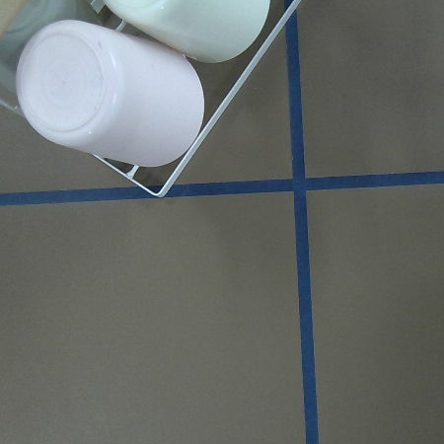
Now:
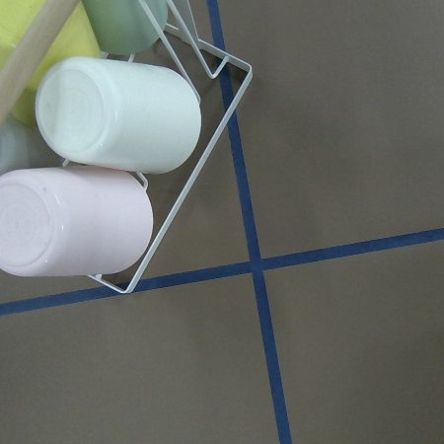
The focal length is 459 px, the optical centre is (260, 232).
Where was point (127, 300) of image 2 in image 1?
[158, 204]
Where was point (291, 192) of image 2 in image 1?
[347, 110]
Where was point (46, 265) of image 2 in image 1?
[91, 137]
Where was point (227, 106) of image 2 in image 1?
[288, 3]
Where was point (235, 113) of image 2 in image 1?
[295, 14]
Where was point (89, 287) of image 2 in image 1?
[119, 186]
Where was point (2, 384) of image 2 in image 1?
[19, 276]
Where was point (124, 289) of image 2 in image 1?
[156, 192]
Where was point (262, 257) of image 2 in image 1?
[307, 176]
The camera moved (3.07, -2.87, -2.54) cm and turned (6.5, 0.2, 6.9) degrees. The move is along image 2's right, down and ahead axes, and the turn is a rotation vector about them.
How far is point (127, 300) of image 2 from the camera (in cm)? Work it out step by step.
In image 1: (158, 204)
Lens distortion: small
Corrected for the turn = (158, 204) rotated by (-6.5, -0.2, -6.9) degrees = (157, 269)
Shift in y = 269 − 300 = -31 px
Pixels from centre = 269 − 232 = 37 px
Depth = (focal length × move down − pixels from centre × move ahead) / shift = (459 × (-2.87) − 37 × (-2.54)) / (-31) = (-1317.33 − (-93.98)) / (-31) = -1223.35 / (-31) = 39.5 cm
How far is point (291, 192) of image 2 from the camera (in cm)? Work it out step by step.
In image 1: (347, 110)
Lens distortion: small
Corrected for the turn = (347, 110) rotated by (-6.5, -0.2, -6.9) degrees = (331, 155)
Shift in x = 331 − 291 = 40 px
Pixels from centre = 331 − 260 = 71 px
Depth = (focal length × move right − pixels from centre × move ahead) / shift = (459 × 3.07 − 71 × (-2.54)) / 40 = (1409.13 − (-180.34)) / 40 = 1589.47 / 40 = 39.7 cm
